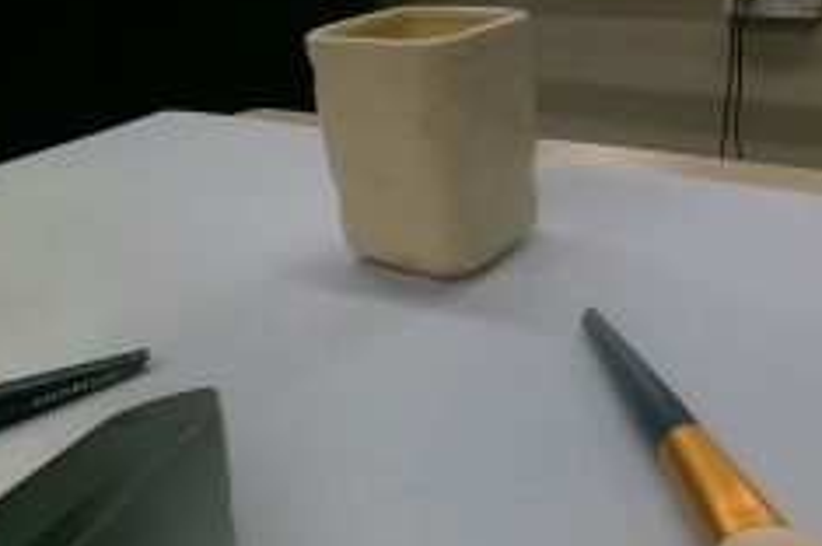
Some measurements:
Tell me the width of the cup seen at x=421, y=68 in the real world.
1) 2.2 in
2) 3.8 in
2) 3.8 in
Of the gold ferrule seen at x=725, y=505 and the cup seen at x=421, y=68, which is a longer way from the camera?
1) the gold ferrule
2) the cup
2) the cup
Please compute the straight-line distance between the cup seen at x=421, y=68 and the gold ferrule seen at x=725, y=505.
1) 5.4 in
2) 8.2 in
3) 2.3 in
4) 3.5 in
2) 8.2 in
